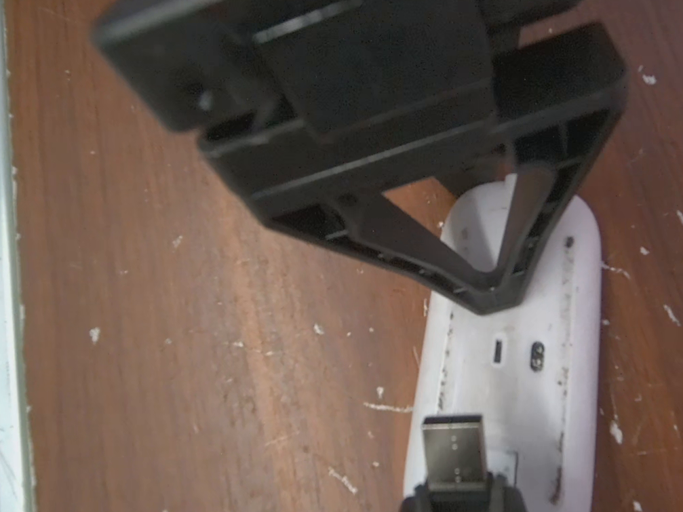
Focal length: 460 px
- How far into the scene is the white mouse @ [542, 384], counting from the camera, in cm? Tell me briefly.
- 12.8 centimeters from the camera.
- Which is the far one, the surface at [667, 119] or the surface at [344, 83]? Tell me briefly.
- The surface at [667, 119] is deeper.
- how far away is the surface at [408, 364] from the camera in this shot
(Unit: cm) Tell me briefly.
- Its depth is about 16.1 centimeters.
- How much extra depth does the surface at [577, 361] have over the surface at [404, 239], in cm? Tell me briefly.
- Estimated 2.2 centimeters.
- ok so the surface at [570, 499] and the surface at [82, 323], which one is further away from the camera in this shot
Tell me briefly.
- The surface at [82, 323], it's more distant.
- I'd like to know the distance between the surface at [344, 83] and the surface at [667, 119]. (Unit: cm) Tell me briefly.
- 15.9 centimeters
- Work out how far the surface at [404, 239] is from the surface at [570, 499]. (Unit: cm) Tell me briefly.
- About 8.6 centimeters apart.
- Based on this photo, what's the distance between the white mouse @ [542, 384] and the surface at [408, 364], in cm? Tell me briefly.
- My estimate is 4.9 centimeters.
